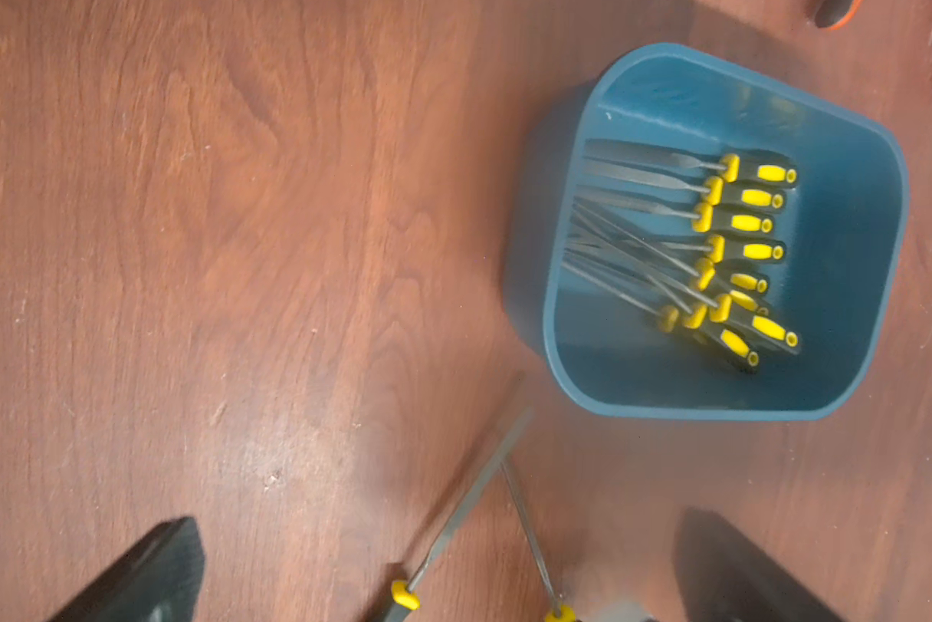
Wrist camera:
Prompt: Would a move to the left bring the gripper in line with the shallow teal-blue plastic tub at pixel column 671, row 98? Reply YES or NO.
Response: NO

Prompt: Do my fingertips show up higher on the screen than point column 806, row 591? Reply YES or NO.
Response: YES

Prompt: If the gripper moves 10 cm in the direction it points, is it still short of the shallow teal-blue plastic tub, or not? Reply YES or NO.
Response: YES

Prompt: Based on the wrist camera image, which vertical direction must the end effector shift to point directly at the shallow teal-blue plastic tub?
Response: up

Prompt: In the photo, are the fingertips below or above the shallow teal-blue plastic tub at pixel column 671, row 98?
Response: below

